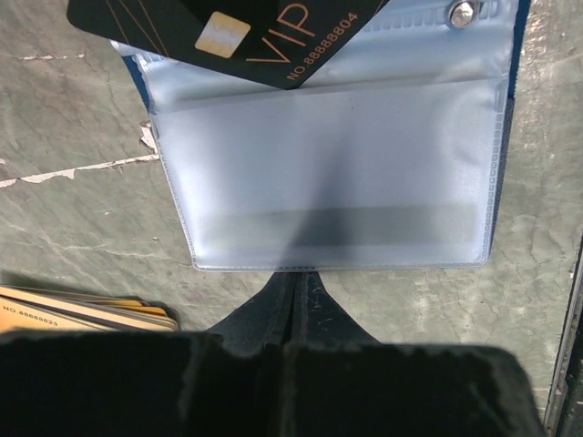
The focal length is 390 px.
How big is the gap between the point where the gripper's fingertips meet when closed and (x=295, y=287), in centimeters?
4.1

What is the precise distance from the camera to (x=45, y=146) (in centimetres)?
13.8

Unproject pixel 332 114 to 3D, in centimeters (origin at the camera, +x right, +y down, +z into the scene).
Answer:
(1.1, -2.7, 10.1)

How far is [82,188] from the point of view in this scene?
0.147 metres

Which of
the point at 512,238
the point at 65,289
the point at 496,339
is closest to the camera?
the point at 512,238

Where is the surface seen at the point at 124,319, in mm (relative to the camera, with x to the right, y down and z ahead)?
(-75, 45, 181)

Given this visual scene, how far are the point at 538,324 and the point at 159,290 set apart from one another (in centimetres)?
15.9

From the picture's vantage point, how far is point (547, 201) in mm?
117

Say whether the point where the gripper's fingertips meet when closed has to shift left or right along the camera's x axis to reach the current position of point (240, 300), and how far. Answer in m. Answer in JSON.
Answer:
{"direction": "left", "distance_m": 0.025}

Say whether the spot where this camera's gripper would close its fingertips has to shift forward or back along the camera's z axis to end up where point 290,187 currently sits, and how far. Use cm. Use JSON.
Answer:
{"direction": "back", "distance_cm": 3.5}

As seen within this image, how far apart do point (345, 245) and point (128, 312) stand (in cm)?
11.4

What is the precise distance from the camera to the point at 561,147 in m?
0.107

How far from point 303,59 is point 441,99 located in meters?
0.035

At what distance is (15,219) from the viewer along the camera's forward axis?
0.164 meters

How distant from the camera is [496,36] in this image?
0.088m

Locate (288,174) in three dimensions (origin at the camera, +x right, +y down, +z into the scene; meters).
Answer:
(-0.001, -0.013, 0.112)

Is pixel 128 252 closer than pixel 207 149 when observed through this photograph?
No

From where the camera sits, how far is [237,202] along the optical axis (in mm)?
120

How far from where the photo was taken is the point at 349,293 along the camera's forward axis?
0.156 metres

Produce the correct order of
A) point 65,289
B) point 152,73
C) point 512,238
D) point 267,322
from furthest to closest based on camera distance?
point 65,289 > point 512,238 > point 152,73 > point 267,322

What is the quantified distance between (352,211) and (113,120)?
0.081 m

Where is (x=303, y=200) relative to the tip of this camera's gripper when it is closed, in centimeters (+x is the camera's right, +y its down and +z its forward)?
(0.0, -2.4, -3.4)

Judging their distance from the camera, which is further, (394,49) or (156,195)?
(156,195)

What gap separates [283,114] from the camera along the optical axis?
104 millimetres

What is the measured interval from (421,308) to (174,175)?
10.6cm

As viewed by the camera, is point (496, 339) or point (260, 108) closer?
point (260, 108)

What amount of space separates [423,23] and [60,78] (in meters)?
0.105
